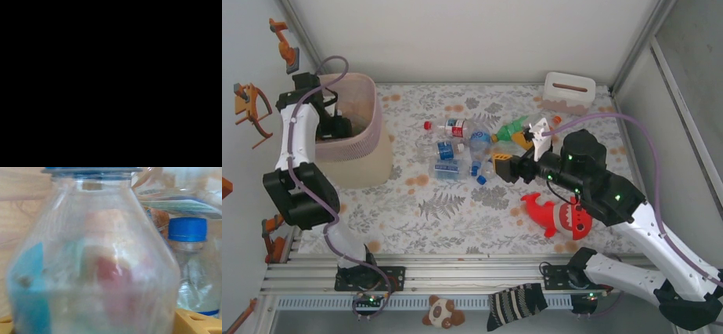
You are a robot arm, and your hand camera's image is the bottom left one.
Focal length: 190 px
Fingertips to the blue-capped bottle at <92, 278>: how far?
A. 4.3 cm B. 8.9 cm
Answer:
A
